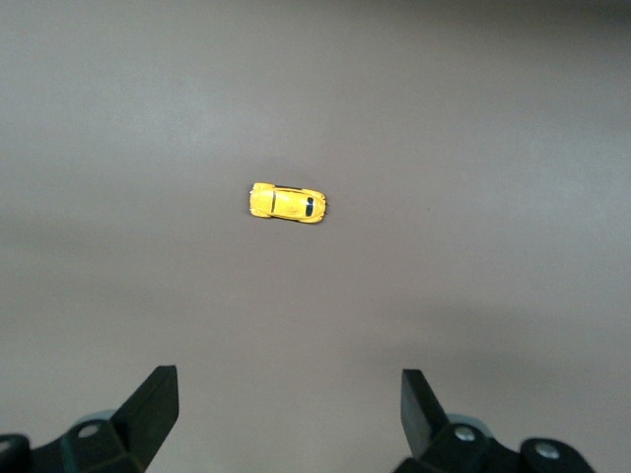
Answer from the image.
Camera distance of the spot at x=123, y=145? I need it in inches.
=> approx. 21.8 inches
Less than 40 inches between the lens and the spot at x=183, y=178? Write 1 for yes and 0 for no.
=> 1
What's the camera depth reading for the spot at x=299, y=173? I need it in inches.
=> approx. 21.6 inches
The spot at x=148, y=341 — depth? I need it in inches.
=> approx. 23.0 inches
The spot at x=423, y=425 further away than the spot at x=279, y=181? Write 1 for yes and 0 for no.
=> 0
